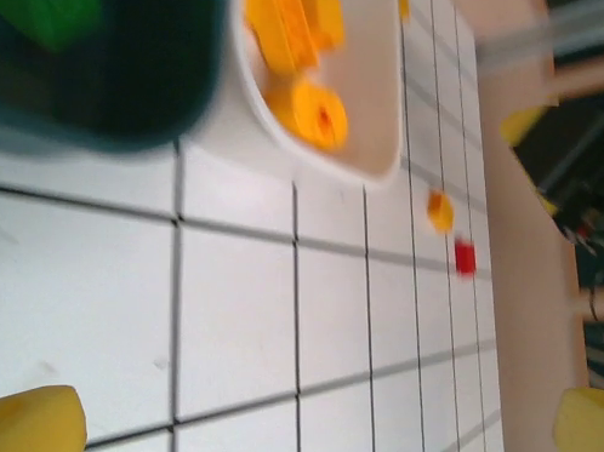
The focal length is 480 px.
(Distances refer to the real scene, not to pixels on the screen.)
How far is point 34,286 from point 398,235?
338mm

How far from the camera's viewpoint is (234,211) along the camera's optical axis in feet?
0.922

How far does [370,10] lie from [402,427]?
347 millimetres

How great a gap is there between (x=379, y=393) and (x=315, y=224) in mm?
157

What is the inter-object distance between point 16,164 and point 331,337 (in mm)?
234

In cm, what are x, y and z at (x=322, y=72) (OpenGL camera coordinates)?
(1.5, 11.5, -36.1)

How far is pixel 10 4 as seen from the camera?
0.178m

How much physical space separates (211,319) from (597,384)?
0.649 meters

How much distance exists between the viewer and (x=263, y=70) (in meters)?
0.313

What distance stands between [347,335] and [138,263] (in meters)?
0.191

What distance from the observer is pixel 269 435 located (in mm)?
282

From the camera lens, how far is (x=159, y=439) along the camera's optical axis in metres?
0.222

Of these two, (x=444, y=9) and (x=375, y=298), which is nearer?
(x=375, y=298)

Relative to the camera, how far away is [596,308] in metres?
0.680

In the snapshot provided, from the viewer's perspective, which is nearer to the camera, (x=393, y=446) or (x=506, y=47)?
(x=393, y=446)

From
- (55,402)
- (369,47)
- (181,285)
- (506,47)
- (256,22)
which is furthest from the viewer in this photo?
(506,47)

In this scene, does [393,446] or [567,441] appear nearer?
[567,441]

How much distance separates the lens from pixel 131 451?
0.686 feet

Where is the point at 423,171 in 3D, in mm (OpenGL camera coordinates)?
(136, 61, -535)

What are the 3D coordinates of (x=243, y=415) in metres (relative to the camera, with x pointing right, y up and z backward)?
(-0.033, -0.106, -0.267)

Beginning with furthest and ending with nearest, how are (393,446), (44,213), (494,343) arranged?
(494,343), (393,446), (44,213)

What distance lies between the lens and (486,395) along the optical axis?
0.637 m

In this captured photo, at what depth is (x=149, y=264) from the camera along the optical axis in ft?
0.752
